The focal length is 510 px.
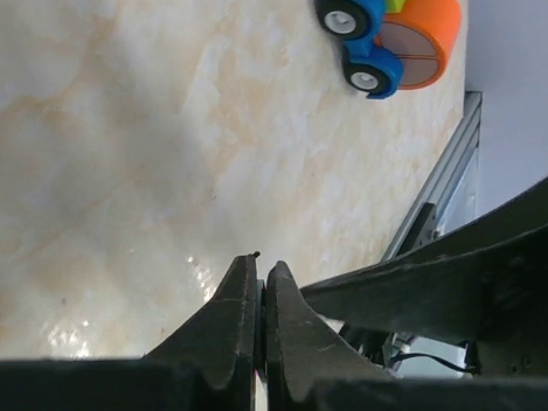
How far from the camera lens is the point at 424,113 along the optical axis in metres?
0.458

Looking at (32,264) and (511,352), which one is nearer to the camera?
(32,264)

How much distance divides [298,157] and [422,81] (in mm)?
89

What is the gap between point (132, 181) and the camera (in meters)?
0.172

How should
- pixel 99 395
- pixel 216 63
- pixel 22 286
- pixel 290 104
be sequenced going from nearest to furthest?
pixel 99 395 → pixel 22 286 → pixel 216 63 → pixel 290 104

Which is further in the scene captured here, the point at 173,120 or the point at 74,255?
the point at 173,120

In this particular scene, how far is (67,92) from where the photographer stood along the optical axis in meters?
0.143

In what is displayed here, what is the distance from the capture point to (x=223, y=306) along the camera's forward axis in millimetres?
104

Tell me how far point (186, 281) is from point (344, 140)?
0.502ft

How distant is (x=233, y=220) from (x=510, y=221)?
114 millimetres

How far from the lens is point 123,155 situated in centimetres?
16.6

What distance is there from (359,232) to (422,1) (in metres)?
0.167

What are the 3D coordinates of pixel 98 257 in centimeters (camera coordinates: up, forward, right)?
(-1.7, 16.5, -5.8)

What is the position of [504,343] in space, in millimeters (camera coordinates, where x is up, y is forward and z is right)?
(-52, 190, 86)

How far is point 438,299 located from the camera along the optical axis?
186 mm

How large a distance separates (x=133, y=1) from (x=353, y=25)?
13.2 centimetres

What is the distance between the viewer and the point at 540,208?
16.1 centimetres

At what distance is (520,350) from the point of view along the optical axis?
181mm

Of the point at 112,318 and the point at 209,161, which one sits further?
the point at 209,161

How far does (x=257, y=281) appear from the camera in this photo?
0.126 m

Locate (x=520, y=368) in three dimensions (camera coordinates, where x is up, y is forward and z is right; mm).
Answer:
(-57, 179, 87)

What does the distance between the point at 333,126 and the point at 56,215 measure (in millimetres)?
188

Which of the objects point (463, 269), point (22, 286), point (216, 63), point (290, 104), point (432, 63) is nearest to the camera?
point (22, 286)
